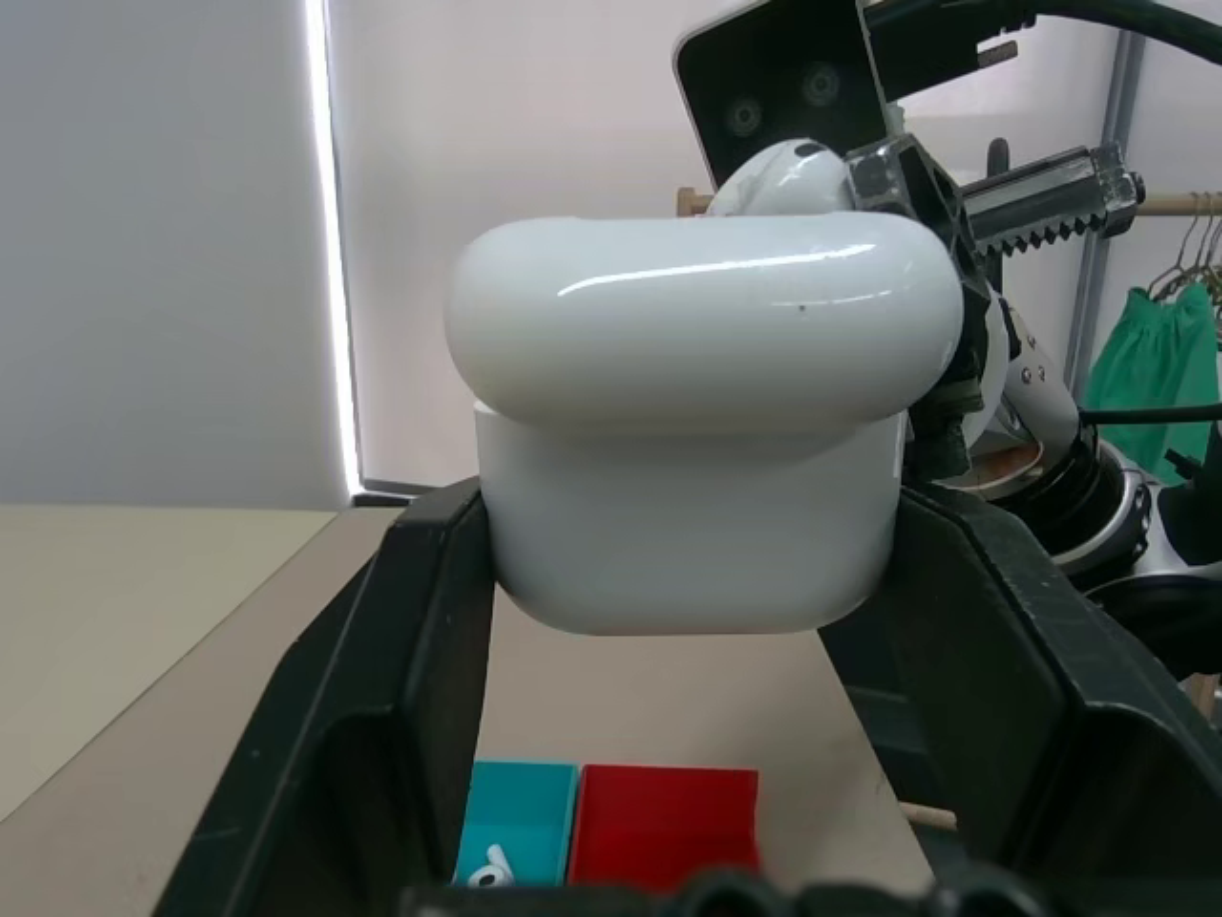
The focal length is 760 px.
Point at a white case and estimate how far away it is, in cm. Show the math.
Position in the image: (699, 430)
Edge pixels: (476, 429), (904, 421)
Size in the image = √((904 − 476)² + (429 − 421)²) = 428 px
Real size ≈ 4.9 cm
Depth = focal length × real size ÷ size in the image = 760 × 4.9 ÷ 428 = 8.7 cm
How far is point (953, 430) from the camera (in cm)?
13.4
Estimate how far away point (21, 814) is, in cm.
33.2
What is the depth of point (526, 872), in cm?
28.9
